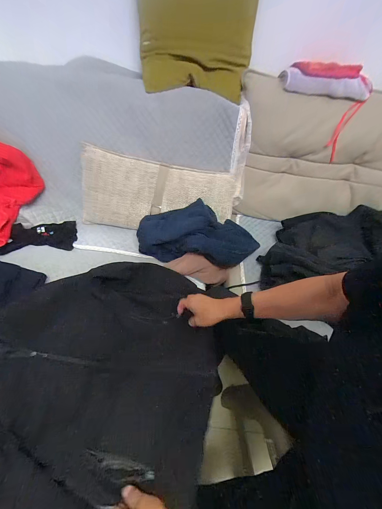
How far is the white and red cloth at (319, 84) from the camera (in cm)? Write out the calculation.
Edge pixels: (278, 76), (372, 85)
Real span ≈ 35.4 cm
Span in pixels = √((372 - 278)² + (85 - 76)²) = 94 px
Focal length ≈ 210 px
Distance from the camera = focal length × real span / span in pixels = 210 × 35.4 / 94 = 79.1 cm
